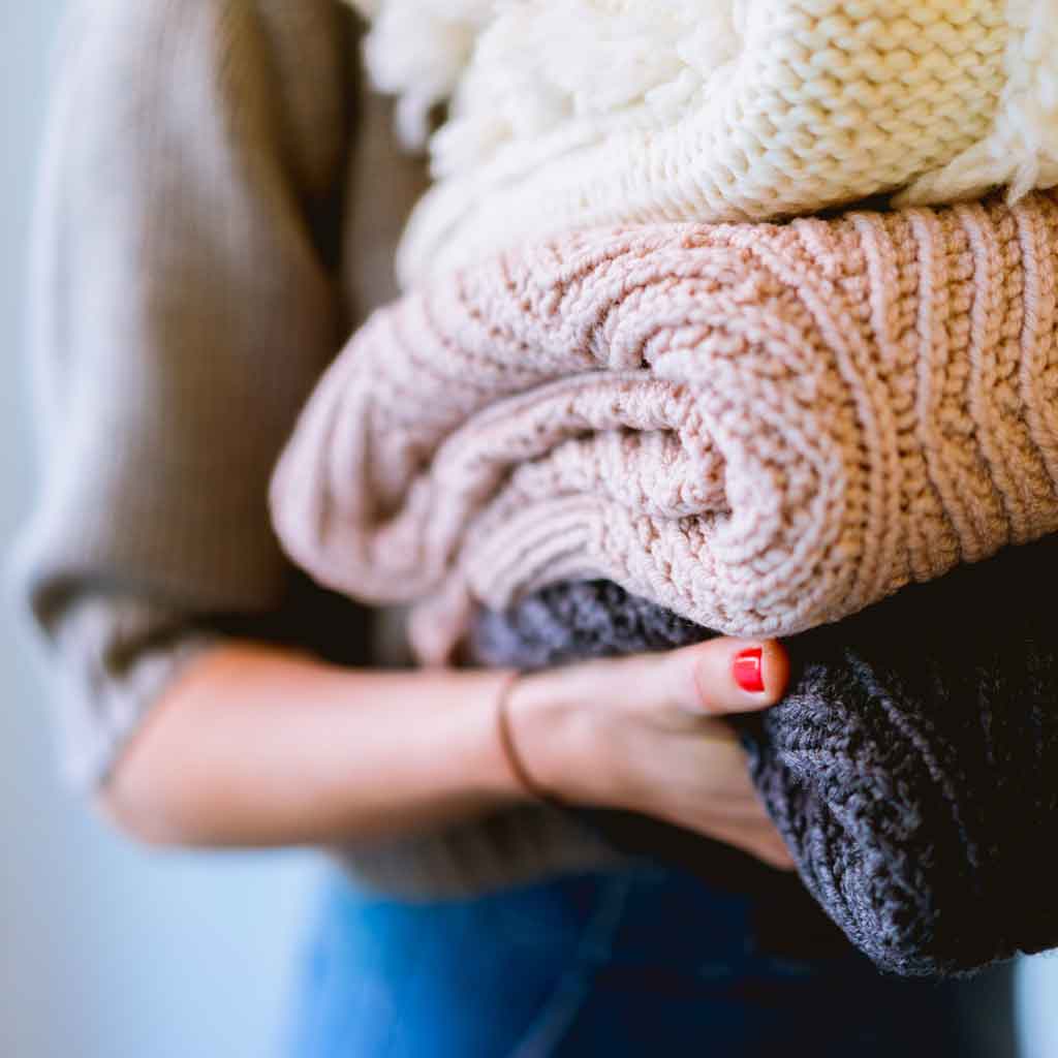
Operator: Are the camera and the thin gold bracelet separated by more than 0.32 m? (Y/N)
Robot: Y
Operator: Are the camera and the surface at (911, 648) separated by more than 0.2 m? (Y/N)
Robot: Y
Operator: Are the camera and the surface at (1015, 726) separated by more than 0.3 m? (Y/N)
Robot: Y
